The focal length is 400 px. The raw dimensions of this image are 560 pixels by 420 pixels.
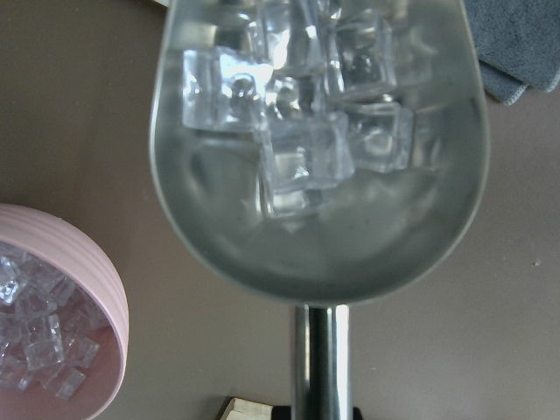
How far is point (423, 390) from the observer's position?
1.517 ft

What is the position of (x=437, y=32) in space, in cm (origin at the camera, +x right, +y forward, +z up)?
(6.6, 17.1, 7.5)

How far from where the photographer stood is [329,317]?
0.08 m

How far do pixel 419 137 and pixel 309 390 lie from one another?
0.10 m

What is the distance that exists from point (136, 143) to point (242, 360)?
0.819 ft

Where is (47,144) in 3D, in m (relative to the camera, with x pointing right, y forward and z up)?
(-0.181, 0.314, 0.050)

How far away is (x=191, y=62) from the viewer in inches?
4.71

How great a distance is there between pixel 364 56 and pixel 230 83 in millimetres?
42

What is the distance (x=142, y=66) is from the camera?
0.29m

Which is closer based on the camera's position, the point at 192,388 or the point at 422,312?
the point at 422,312

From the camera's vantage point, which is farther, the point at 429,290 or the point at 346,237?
the point at 429,290

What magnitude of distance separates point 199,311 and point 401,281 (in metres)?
0.31

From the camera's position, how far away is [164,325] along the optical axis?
1.314 feet

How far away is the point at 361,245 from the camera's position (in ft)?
0.38

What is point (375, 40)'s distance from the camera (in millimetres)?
125

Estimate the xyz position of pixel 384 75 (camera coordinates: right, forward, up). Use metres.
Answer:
(0.032, 0.127, 0.042)

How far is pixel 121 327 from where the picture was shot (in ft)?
0.94

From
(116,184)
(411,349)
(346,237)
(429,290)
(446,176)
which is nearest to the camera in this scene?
(346,237)

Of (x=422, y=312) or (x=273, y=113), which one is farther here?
(x=422, y=312)

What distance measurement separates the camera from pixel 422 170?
13.9 centimetres

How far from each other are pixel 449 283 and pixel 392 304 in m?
0.06

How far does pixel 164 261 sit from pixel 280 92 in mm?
278

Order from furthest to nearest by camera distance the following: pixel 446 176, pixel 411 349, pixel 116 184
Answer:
pixel 411 349, pixel 116 184, pixel 446 176
